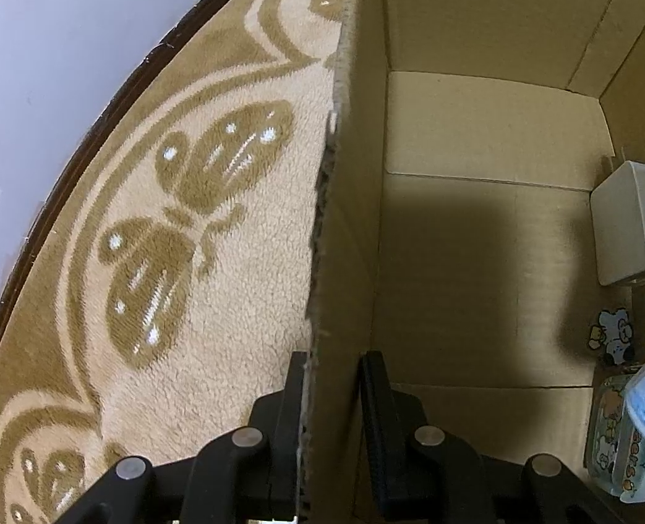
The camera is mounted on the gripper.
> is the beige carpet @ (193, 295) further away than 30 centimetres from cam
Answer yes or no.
no
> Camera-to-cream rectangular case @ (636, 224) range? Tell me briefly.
Depth: 11.4 centimetres.
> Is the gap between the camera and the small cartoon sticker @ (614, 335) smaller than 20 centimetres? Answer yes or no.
yes
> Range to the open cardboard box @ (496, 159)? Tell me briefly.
About 17.2 centimetres.
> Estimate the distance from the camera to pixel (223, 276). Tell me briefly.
About 21.1 centimetres from the camera.
